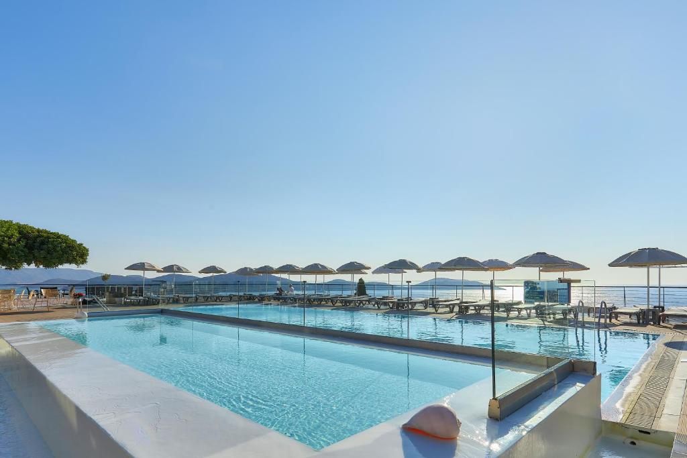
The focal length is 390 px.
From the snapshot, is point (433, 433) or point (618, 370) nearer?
point (433, 433)

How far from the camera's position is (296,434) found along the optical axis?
348cm

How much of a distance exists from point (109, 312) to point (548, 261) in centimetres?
1301

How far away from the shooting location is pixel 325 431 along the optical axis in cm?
352

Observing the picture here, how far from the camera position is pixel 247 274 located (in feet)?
65.2

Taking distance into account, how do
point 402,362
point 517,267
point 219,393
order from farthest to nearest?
point 517,267 > point 402,362 > point 219,393

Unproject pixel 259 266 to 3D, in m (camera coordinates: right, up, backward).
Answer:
(-4.25, -1.90, -19.70)

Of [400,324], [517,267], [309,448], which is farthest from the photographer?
[517,267]

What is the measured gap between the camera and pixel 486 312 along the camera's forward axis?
528cm

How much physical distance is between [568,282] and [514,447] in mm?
2700

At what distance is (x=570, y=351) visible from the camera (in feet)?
12.4

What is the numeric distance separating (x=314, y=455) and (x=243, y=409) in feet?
7.82

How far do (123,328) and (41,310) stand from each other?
200 inches

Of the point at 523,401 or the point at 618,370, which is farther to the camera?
the point at 618,370

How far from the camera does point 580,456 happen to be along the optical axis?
3.02m

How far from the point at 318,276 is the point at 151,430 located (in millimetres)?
18387

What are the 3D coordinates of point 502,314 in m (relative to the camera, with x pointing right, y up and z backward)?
(1.35, -0.73, -3.32)

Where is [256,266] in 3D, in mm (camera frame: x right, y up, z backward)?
(-4756, -2056, -21359)

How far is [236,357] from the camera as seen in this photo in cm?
639

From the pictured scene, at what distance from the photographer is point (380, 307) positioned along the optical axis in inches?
535

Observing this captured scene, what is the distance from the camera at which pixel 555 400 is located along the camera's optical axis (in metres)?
2.90

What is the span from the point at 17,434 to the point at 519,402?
424cm

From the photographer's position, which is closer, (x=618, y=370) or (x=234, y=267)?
(x=618, y=370)
